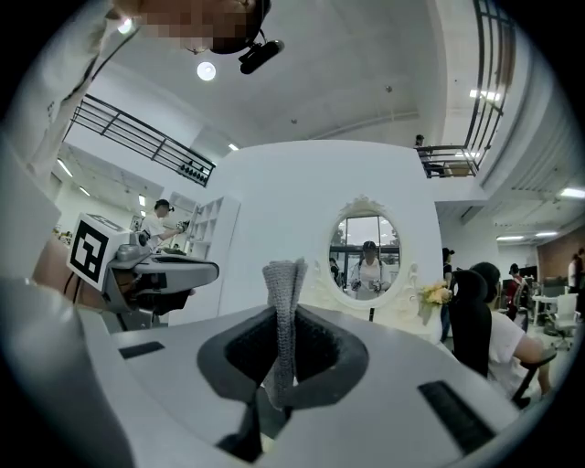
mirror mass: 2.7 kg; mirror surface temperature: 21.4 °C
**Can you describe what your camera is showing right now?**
My gripper is holding a strip of grey, textured fabric in a bright white room with an ornate oval mirror ahead and several people around.

**Check whether point (248,148) lies at a greater depth than point (366,159). True or false?**
True

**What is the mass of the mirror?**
The mirror has a mass of 2.7 kg.

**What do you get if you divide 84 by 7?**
12

**Would you say point (227,190) or the cloth located at (283,301) is farther from the camera? Use a full sentence.**
Between point (227,190) and the cloth located at (283,301), the greater distance from the camera belongs to point (227,190).

**Is distance camera to point (232,277) smaller than 400 centimetres? True or false?**
True

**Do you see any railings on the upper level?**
Yes, dark railings.

